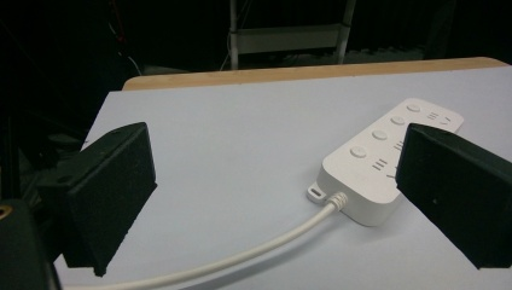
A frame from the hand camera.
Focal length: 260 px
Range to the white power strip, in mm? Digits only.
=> 240
